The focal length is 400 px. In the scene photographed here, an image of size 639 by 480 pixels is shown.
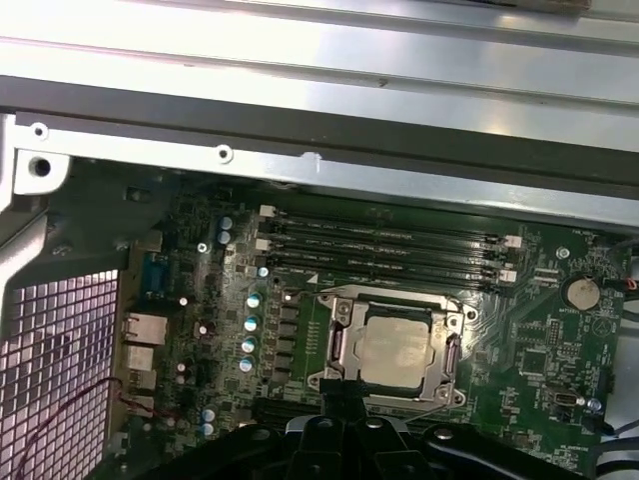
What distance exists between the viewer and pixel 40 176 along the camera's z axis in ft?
0.35

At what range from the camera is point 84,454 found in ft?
0.68

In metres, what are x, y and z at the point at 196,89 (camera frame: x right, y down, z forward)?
(-0.087, -0.110, 0.277)

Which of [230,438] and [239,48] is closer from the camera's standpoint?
[230,438]

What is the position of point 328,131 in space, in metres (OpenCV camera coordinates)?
(0.002, -0.029, 0.102)

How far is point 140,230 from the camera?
0.20 metres

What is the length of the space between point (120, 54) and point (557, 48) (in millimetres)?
303

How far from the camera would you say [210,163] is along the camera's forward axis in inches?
4.12

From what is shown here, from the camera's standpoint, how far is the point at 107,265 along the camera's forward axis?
0.21 metres

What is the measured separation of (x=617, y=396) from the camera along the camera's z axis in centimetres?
26.9

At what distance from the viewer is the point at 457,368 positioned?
257mm

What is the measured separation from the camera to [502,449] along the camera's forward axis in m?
0.10

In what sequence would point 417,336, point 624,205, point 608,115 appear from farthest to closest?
1. point 608,115
2. point 417,336
3. point 624,205

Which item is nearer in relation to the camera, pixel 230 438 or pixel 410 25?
pixel 230 438

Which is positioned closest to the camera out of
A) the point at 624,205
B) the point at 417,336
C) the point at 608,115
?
the point at 624,205

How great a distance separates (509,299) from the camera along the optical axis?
10.01 inches

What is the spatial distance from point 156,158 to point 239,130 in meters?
0.02

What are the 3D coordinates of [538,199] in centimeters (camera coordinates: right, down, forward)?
(5.8, -1.2, 10.3)

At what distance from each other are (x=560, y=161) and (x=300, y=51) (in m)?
0.22

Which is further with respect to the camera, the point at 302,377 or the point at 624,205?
the point at 302,377

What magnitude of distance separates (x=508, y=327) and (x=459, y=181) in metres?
0.19

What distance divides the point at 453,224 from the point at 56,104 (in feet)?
0.71
